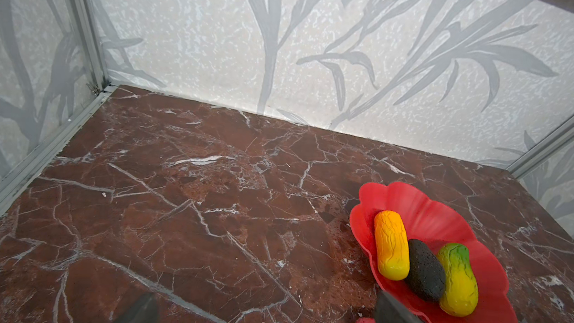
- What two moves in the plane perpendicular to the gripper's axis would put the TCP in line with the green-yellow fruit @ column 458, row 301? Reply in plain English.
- Aligning the claw with the green-yellow fruit @ column 458, row 301 in gripper coordinates takes 10.6 inches to the right and 8.0 inches down.
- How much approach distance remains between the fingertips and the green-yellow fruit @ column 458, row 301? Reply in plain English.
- Projected onto the approach axis, the distance from the fingertips to the green-yellow fruit @ column 458, row 301 comes to 5.8 inches.
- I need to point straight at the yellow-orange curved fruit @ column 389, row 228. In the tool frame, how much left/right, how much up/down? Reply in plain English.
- To line the gripper up with the yellow-orange curved fruit @ column 389, row 228 in its own frame, it should move 8.2 inches to the right and 6.3 inches down.
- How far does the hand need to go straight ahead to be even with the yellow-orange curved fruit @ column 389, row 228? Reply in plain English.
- Moving straight along its axis, the tool tip reaches the level of the yellow-orange curved fruit @ column 389, row 228 after 9.5 inches.
